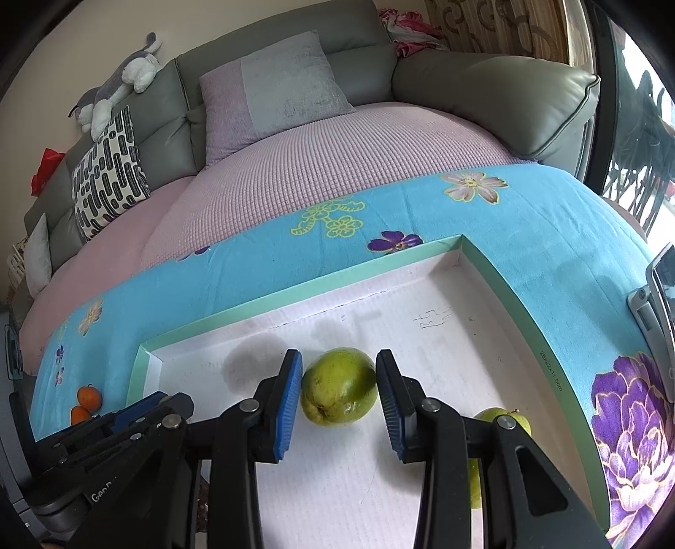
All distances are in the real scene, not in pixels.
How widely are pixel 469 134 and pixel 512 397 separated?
0.41 metres

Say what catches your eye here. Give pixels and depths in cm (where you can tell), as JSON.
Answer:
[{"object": "smaller green fruit", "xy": [522, 422]}, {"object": "large green guava", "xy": [338, 387], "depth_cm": 11.0}]

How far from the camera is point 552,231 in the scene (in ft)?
0.58

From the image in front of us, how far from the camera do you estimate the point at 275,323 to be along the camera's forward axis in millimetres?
194

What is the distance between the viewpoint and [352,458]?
12.2cm

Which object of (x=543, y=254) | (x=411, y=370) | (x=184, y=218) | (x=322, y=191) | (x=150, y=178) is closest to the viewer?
(x=411, y=370)

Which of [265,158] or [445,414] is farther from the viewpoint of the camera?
[265,158]

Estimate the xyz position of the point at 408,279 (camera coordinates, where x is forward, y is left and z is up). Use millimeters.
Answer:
(188, -54, 8)

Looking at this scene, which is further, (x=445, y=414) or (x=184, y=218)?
(x=184, y=218)

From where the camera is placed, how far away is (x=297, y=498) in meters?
0.11

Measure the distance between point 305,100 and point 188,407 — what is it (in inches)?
25.36

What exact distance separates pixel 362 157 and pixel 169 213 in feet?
1.36

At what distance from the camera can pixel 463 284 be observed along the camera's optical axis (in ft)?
0.58

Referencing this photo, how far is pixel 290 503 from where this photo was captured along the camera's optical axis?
0.11m

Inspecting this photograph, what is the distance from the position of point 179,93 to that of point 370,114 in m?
0.78

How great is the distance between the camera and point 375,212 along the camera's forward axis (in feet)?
0.83

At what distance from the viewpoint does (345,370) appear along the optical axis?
0.11 meters

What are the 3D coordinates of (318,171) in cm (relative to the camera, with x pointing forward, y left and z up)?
(34.8, 2.6, 17.3)
